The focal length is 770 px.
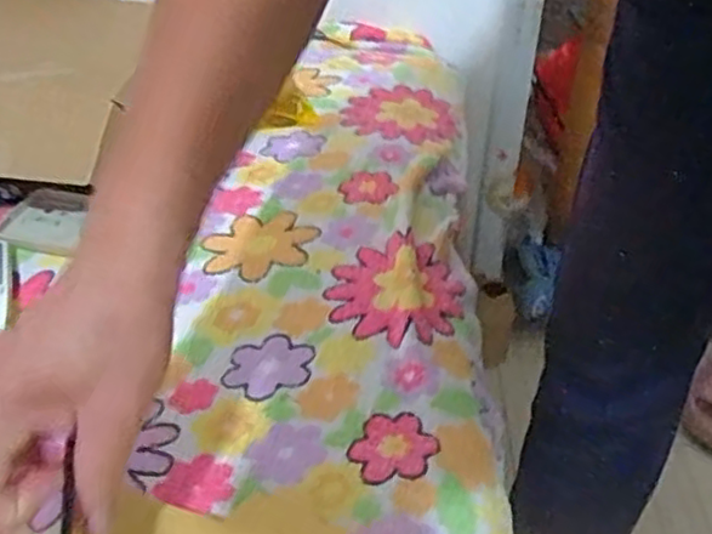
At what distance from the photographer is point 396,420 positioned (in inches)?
19.31

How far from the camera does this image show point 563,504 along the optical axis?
643 mm

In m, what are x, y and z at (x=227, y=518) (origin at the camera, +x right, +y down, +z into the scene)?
(-0.072, 0.140, 0.418)

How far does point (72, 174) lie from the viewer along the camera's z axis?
61.4 cm

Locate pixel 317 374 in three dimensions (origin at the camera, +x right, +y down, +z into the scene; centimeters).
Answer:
(-2.7, 7.4, 51.8)

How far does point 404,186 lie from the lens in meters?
0.70

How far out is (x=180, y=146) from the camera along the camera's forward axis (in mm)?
317

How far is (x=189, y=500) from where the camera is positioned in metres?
0.44

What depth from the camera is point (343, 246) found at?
63.7 cm

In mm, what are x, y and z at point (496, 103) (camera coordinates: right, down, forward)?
(191, -219, 1063)

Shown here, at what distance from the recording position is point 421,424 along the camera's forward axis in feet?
1.62

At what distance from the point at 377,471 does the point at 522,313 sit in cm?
78.6

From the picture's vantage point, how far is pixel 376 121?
0.81 m
